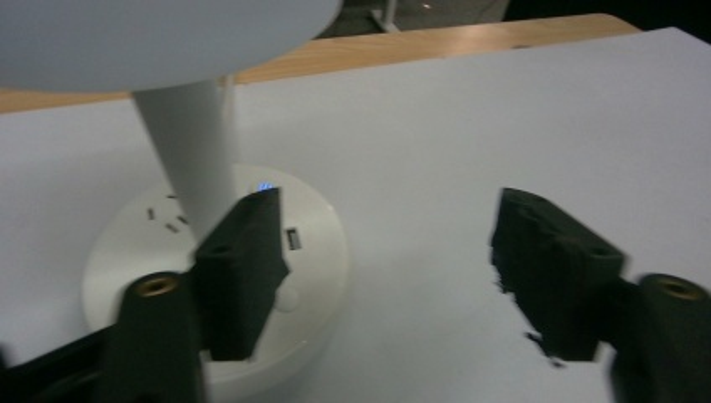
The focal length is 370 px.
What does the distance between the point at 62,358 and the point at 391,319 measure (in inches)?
5.76

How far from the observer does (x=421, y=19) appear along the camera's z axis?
67.51 inches

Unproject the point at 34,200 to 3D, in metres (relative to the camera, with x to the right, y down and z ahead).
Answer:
(-0.185, -0.001, 0.208)

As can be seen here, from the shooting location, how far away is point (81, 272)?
0.185 metres

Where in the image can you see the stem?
[188,158]

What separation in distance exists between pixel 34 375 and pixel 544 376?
0.195 m

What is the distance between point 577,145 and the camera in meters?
0.299

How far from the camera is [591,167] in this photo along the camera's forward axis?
0.283 m

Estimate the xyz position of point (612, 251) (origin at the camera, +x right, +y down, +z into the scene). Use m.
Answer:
(0.050, 0.010, 0.070)

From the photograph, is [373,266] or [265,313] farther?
[373,266]

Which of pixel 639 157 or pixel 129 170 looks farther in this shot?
pixel 639 157

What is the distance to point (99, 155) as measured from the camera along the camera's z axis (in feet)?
0.770

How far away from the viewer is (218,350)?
74mm

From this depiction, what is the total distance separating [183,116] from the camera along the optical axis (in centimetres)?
10.0

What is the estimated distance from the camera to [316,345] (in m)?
0.153

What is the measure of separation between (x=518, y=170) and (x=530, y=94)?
0.365 feet

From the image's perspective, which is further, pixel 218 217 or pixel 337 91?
pixel 337 91
